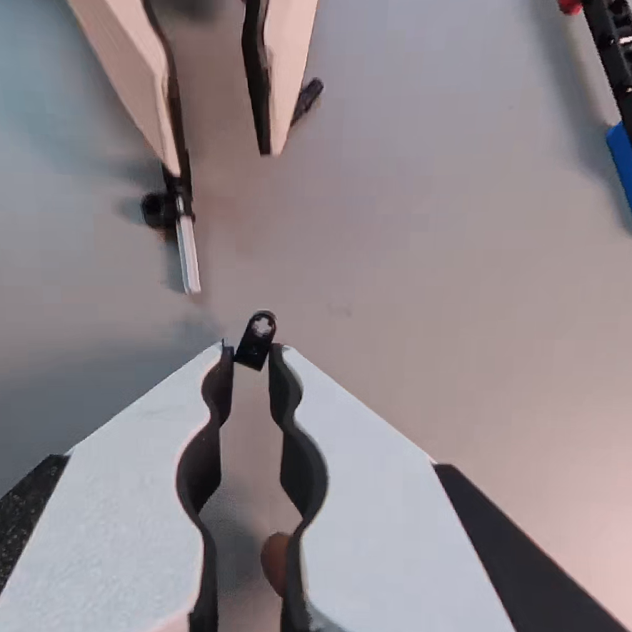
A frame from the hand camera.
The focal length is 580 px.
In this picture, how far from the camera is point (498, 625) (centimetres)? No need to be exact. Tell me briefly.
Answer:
The z-distance from the camera to point (498, 625) is 7 cm.
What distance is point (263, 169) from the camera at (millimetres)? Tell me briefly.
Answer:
The z-distance from the camera to point (263, 169) is 186 mm.
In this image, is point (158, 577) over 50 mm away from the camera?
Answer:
Yep
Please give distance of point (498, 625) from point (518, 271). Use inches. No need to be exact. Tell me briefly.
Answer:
Between point (498, 625) and point (518, 271), the distance is 5 in.
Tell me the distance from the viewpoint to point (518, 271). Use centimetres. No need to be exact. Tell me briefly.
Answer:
Along the camera's viewing axis, point (518, 271) is 18 cm out.
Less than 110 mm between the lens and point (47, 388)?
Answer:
Nope
